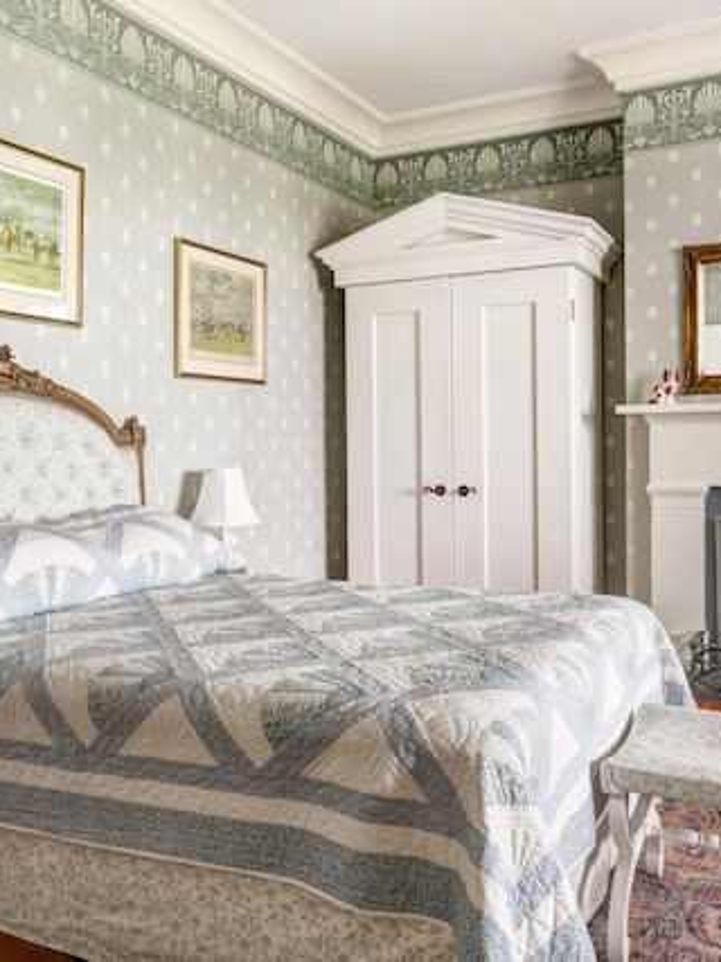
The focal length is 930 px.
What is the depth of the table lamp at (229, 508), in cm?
387.1
